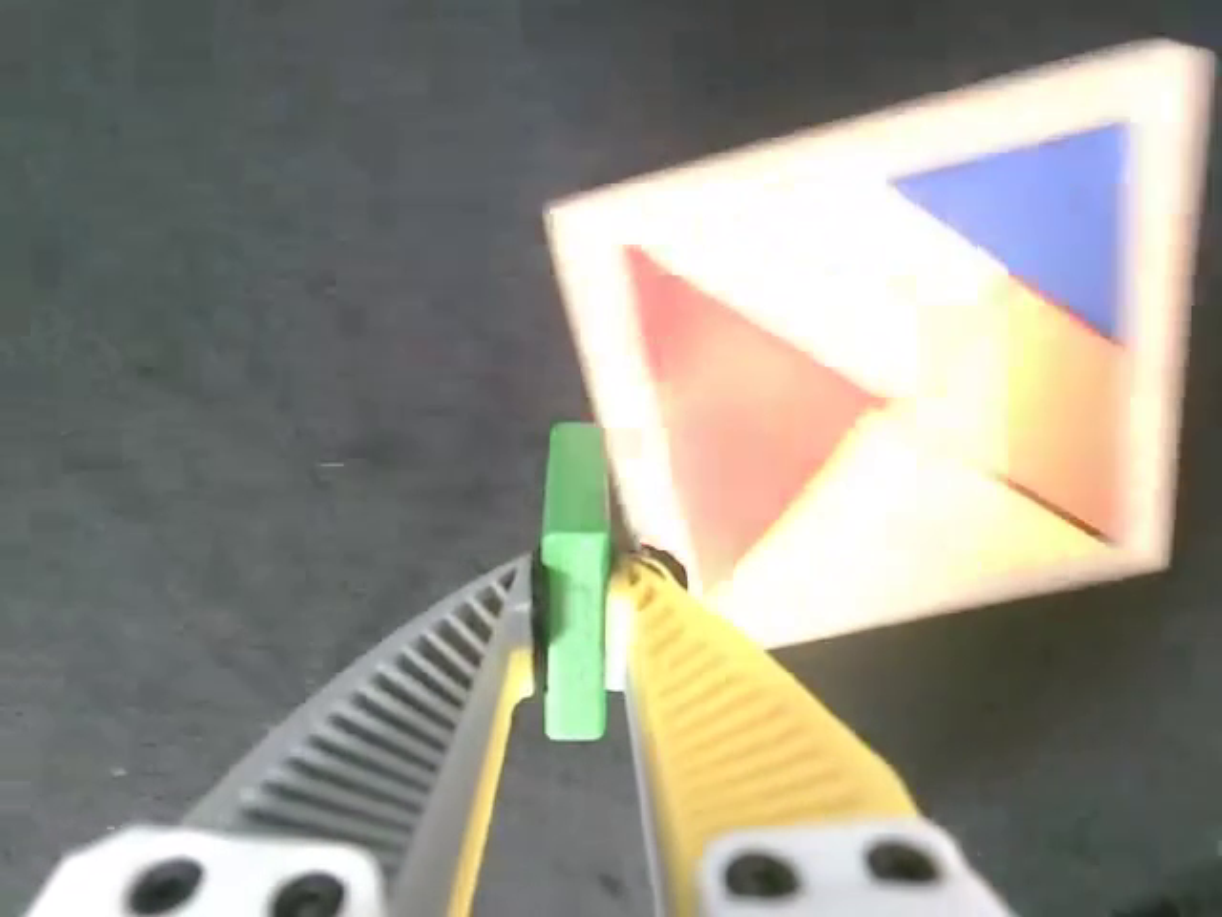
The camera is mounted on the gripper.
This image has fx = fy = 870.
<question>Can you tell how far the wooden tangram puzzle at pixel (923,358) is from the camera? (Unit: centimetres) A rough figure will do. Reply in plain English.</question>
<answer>It's about 18cm away.</answer>
